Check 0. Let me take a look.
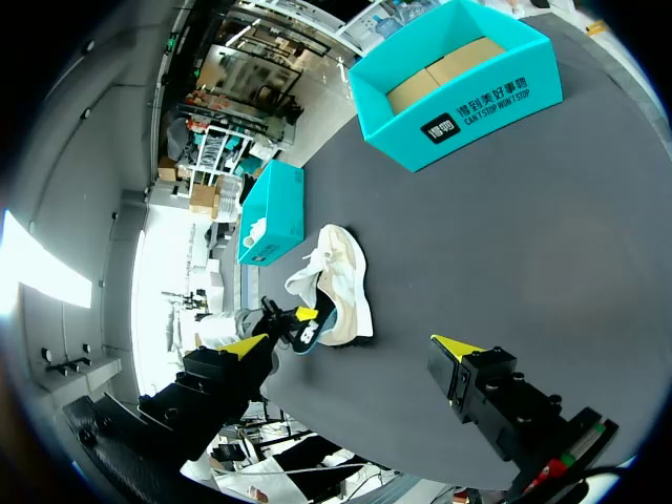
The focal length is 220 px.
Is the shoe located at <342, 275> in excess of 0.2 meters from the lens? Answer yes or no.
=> yes
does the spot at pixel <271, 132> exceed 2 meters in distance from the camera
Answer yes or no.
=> yes
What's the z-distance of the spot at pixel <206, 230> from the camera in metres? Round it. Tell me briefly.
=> Looks like 4.2 meters.
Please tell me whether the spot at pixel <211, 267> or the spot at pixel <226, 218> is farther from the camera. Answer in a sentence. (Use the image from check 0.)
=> I think the spot at pixel <226, 218>.
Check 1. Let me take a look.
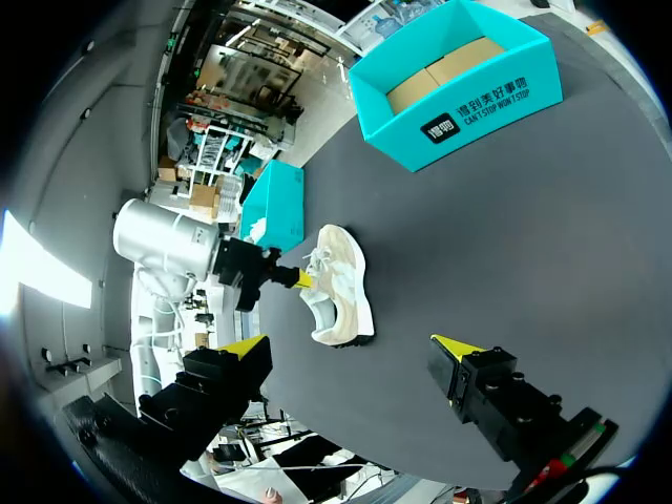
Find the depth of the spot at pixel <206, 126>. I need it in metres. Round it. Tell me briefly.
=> Estimated at 2.3 meters.
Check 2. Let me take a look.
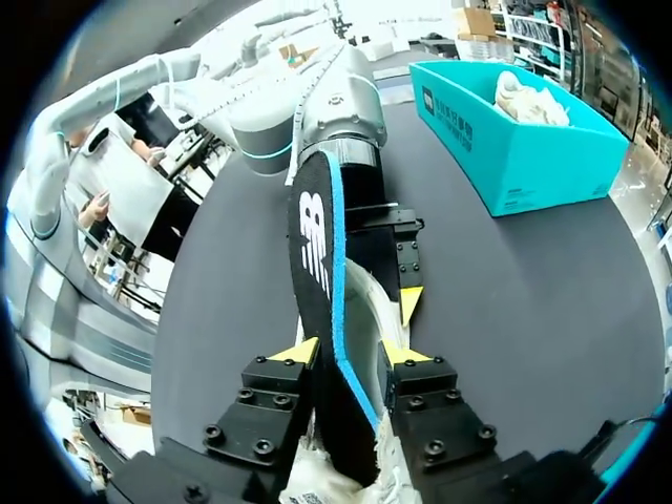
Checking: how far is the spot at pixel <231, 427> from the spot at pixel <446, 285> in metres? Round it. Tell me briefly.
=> approx 0.2 meters
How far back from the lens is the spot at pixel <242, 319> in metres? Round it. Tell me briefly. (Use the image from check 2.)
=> Around 0.3 meters.
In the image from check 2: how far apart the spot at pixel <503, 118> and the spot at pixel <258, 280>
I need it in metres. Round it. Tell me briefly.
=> Around 0.4 meters.
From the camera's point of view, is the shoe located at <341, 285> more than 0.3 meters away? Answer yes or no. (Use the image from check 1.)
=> yes
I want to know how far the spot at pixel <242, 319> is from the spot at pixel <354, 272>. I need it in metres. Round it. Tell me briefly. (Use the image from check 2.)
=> Looks like 0.2 meters.
